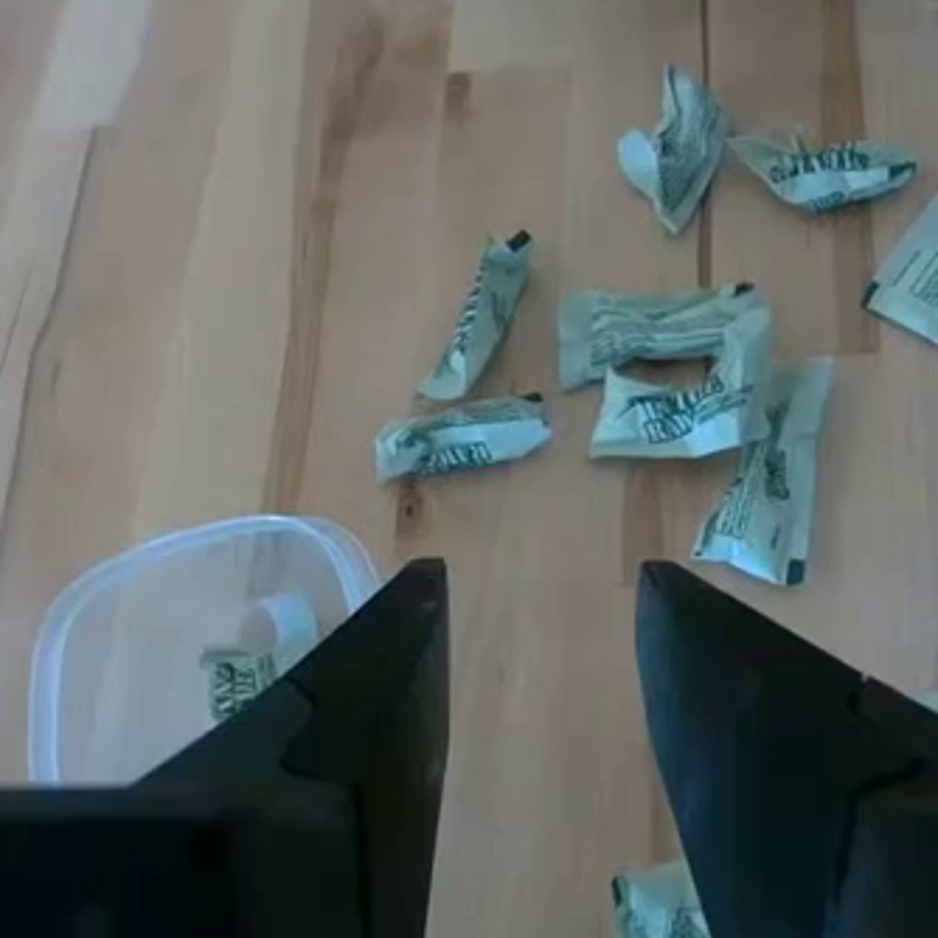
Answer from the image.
**Wedging a spacer between the green packet near <484, 433> and the small pale green-and-white paper packet near <756, 526>, should it be placed just right or left of the small pale green-and-white paper packet near <756, 526> in the image?**
left

**A person stands opposite the camera, facing it. Is 'reach right from the green packet near <484, 433>' the right advice for getting the small pale green-and-white paper packet near <756, 526>?**
no

